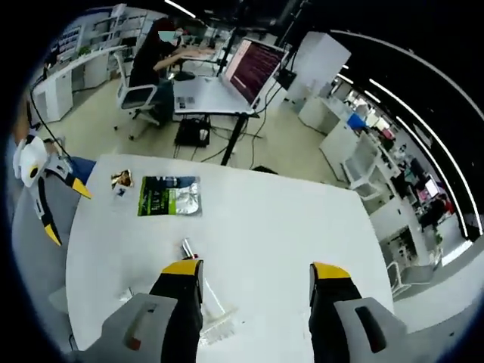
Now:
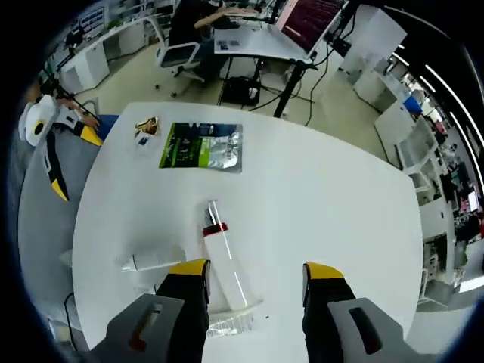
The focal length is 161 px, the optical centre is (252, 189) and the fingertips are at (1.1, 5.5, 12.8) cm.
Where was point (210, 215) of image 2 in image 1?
[184, 250]
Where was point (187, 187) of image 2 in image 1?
[162, 230]
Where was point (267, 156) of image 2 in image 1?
[221, 200]
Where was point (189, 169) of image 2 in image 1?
[162, 216]
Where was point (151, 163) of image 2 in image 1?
[130, 212]
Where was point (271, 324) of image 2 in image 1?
[249, 328]
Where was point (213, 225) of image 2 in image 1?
[188, 257]
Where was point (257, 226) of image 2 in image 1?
[222, 254]
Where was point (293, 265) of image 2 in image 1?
[264, 280]
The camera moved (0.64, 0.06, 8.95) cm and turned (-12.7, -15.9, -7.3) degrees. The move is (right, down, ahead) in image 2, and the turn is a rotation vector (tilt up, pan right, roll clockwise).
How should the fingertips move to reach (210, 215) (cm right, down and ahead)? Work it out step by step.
Match in image 1: (184, 250)
Lens distortion: too large to triangulate
Depth by eye ≈ 24.7 cm
Right of the camera ≈ -6.6 cm
Down from the camera ≈ 4.0 cm
Offset = (right, down, depth) − fingertips = (-6.6, 4.0, 24.7) − (1.1, 5.5, 12.8) = (-7.7, -1.5, 11.9) cm
Would the fingertips close on that exact spot? no
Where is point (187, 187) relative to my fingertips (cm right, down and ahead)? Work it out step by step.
Match in image 1: (162, 230)
Lens distortion: too large to triangulate
Depth by eye ≈ 25.9 cm
Right of the camera ≈ -11.2 cm
Down from the camera ≈ -0.5 cm
Offset = (right, down, depth) − fingertips = (-11.2, -0.5, 25.9) − (1.1, 5.5, 12.8) = (-12.3, -6.0, 13.1) cm
Would the fingertips close on that exact spot? no
